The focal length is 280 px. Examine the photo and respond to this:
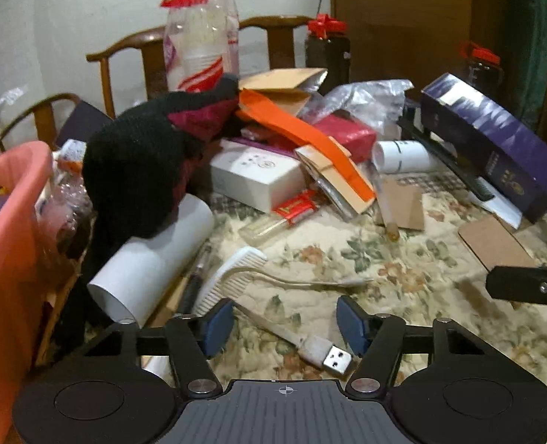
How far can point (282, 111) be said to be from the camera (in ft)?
0.855

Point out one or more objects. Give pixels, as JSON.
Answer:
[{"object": "pink basin", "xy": [10, 224]}, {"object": "white USB cable", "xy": [291, 334]}]

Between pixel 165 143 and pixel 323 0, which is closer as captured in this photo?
pixel 165 143

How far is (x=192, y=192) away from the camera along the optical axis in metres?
0.266

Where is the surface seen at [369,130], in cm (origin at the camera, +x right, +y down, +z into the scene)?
(10.7, -10.4, 28.8)

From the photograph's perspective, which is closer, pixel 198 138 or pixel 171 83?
pixel 198 138

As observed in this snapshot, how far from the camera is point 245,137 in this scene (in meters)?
0.286

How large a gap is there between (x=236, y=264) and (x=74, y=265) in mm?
113

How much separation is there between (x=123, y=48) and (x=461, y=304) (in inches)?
40.18

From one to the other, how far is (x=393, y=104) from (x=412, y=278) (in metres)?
0.227

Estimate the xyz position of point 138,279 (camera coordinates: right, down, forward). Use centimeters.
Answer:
(-7.7, 3.2, 14.3)

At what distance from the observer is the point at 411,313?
0.154m

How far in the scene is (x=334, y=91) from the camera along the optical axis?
0.313 metres

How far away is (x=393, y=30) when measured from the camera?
76.6cm

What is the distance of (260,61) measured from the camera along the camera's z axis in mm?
1123

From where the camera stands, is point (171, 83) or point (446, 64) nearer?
point (171, 83)

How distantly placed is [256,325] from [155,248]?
77 millimetres

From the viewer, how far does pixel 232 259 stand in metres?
0.202
